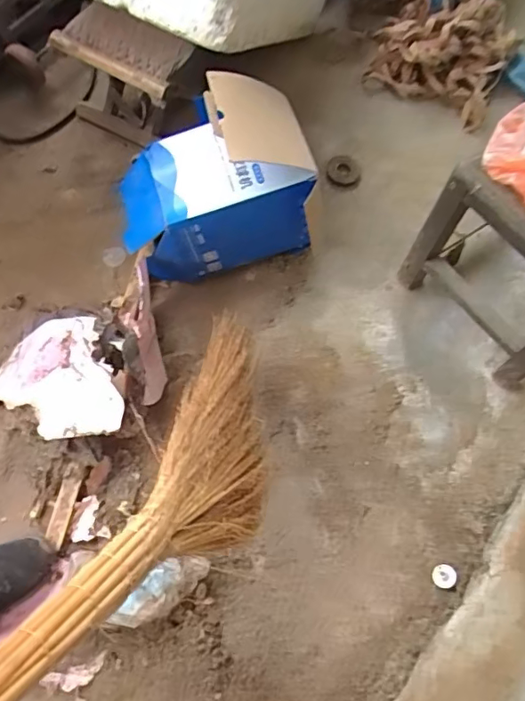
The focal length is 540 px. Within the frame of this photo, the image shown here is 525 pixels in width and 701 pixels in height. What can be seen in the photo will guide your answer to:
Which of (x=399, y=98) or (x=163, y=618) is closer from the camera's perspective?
(x=163, y=618)

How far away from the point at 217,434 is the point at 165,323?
0.36m

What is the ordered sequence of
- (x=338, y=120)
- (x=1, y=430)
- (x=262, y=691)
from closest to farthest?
(x=262, y=691) → (x=1, y=430) → (x=338, y=120)

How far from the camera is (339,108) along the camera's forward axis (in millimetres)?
1118

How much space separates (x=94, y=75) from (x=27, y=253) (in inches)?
16.20

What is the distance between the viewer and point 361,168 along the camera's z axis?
1.10 meters

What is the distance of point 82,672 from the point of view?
83.8 cm

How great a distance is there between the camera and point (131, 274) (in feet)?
3.34

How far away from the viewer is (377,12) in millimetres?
1108

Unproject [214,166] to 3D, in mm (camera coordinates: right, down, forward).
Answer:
(-82, -312, 906)

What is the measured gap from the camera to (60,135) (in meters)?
1.17

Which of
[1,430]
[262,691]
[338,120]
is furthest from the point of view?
[338,120]

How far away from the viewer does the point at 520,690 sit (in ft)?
2.45

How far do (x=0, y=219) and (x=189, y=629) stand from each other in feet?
2.85

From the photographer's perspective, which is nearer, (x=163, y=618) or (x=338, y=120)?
(x=163, y=618)

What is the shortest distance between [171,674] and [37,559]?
27.7cm

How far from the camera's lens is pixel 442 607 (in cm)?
87.4

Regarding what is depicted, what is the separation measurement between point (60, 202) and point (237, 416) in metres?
0.65

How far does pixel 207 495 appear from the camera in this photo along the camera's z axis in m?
0.69

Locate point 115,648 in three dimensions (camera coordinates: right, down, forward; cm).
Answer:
(-23.1, 46.7, 84.7)

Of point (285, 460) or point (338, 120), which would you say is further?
point (338, 120)

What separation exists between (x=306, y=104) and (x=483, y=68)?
1.165 ft

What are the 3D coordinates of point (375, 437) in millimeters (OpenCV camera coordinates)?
(199, 153, 958)
